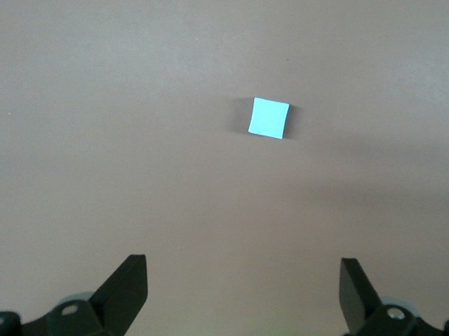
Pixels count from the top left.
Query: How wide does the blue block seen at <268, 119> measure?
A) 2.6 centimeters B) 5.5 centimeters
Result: B)
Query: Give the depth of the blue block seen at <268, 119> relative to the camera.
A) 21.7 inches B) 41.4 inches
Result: A)
